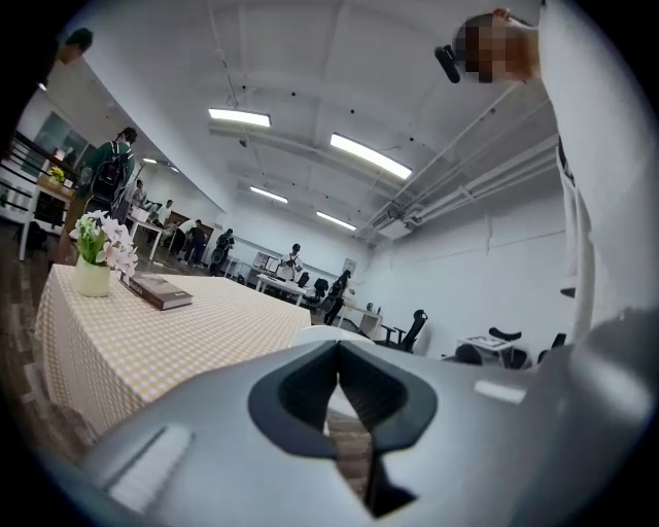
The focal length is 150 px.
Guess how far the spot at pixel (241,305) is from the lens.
Around 29.3 in.

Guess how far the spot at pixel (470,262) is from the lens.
Around 75.0 in.

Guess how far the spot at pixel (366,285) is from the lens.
Around 207.4 in.

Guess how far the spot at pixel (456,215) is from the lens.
Around 96.4 in.

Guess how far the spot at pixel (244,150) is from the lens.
Around 125.6 in.

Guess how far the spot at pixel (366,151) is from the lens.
Around 71.5 in.

